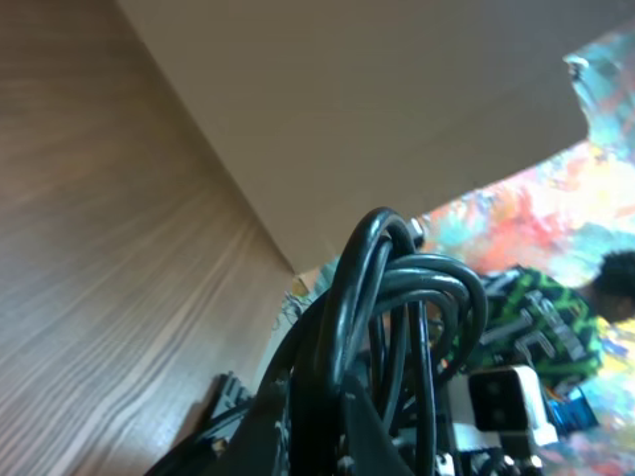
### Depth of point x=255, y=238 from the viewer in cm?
91.2 centimeters

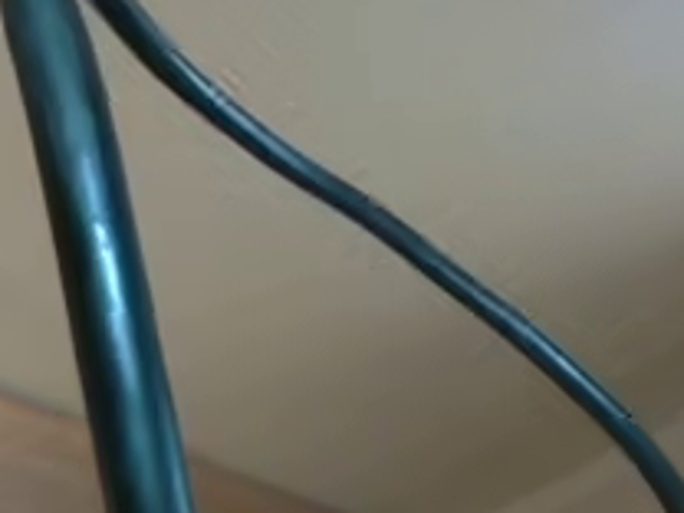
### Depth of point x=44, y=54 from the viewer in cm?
7.9 centimeters

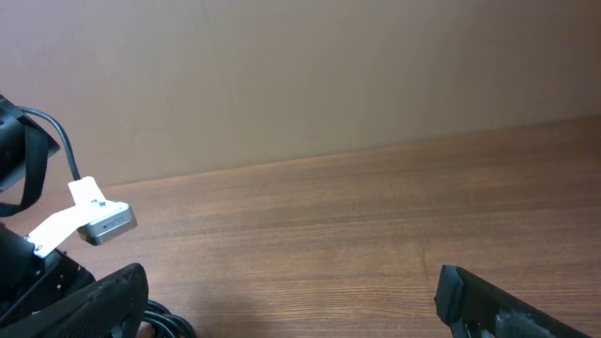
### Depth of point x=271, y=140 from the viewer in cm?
64.0 centimeters

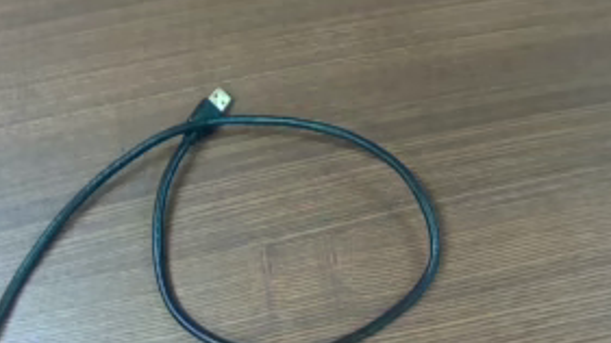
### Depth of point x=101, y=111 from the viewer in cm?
43.9 centimeters

